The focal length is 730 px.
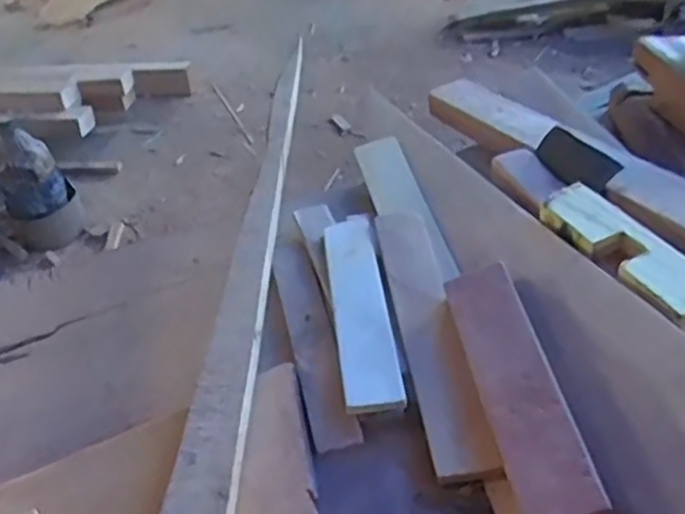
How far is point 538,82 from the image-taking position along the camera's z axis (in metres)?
0.825

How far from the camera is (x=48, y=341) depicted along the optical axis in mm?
656

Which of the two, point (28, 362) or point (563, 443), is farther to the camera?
point (28, 362)

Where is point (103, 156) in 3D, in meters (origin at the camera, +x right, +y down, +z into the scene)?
(-0.752, -0.314, 2.278)

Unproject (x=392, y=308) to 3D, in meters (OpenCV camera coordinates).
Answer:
(0.041, 0.042, 0.601)

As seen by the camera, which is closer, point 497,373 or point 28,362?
point 497,373

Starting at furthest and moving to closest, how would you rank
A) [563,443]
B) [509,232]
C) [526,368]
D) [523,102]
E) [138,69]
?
[138,69]
[523,102]
[509,232]
[526,368]
[563,443]

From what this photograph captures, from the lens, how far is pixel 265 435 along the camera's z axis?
1.728ft

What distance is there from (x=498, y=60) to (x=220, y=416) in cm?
240.7

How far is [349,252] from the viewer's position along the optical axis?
660 millimetres

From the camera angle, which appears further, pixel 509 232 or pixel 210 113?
pixel 210 113

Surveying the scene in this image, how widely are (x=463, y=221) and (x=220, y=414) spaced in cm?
29.3

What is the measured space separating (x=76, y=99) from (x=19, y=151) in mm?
561

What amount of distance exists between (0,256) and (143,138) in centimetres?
66.7

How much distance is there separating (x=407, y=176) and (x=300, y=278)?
0.169 m

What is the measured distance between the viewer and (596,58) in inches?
99.40

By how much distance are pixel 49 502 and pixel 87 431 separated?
3.36 inches

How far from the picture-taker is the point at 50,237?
1.968 meters

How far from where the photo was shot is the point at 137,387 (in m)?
0.614

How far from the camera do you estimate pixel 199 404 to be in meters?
0.516

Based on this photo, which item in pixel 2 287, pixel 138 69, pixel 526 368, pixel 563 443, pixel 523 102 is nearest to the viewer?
pixel 563 443

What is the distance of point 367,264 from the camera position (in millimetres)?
643

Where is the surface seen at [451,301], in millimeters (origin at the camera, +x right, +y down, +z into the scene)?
(83, 34, 563)
